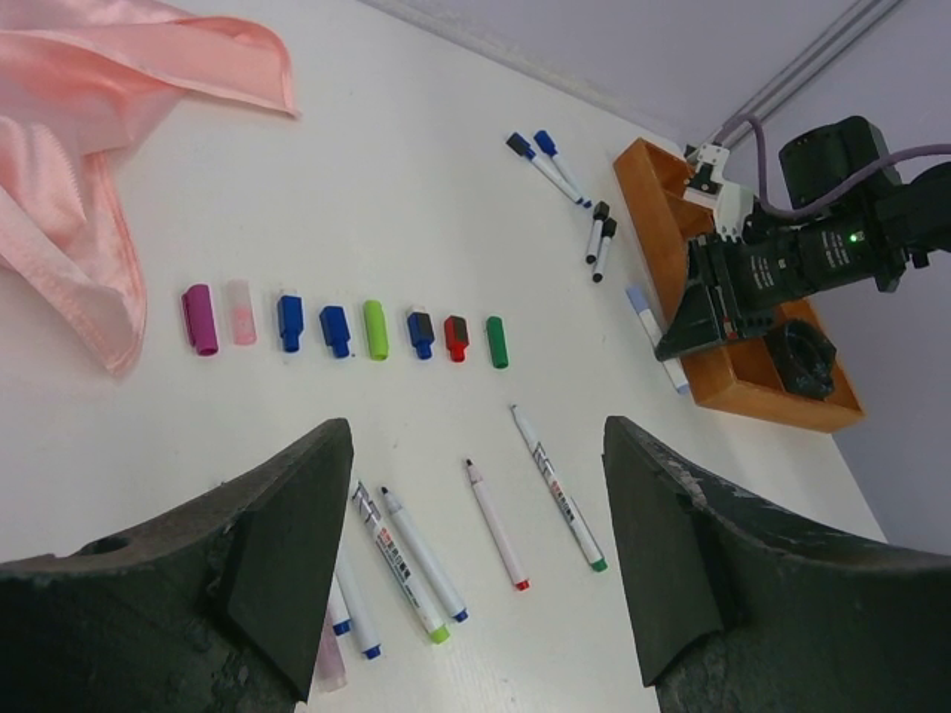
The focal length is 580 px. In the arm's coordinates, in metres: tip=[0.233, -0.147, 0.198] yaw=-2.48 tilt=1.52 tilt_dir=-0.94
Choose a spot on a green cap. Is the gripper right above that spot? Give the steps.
Green cap: pixel (375, 318)
Going straight down, the gripper lands at: (264, 593)
Offset right in the picture ≈ 0.031 m
Offset up in the picture ≈ 0.177 m
Picture right, in the arm's axes = (cos(yaw), sin(yaw)) = (cos(-2.48), sin(-2.48)) = (-0.789, -0.614)
Picture up, in the arm's axes = (-sin(yaw), cos(yaw)) = (0.614, -0.789)
Move = offset right × picture right + offset up × picture up = 0.031 × (-0.789, -0.614) + 0.177 × (0.614, -0.789) = (0.084, -0.159) m
Target = tip + move = (0.233, -0.147) + (0.084, -0.159) = (0.317, -0.306) m
Length of the move = √(0.084² + (-0.159)²) = 0.180 m
Lined up (within 0.02 m)? 0.180 ≥ 0.02, so no
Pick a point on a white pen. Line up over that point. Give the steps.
White pen: pixel (569, 508)
Going straight down, the gripper lands at: (264, 593)
Offset right in the picture ≈ 0.192 m
Offset up in the picture ≈ 0.081 m
Picture right, in the arm's axes = (cos(yaw), sin(yaw)) = (cos(-2.48), sin(-2.48)) = (-0.789, -0.614)
Picture up, in the arm's axes = (-sin(yaw), cos(yaw)) = (0.614, -0.789)
Move = offset right × picture right + offset up × picture up = 0.192 × (-0.789, -0.614) + 0.081 × (0.614, -0.789) = (-0.102, -0.182) m
Target = tip + move = (0.233, -0.147) + (-0.102, -0.182) = (0.131, -0.329) m
Length of the move = √((-0.102)² + (-0.182)²) = 0.209 m
Lined up already (within 0.02 m)? 0.209 ≥ 0.02, so no
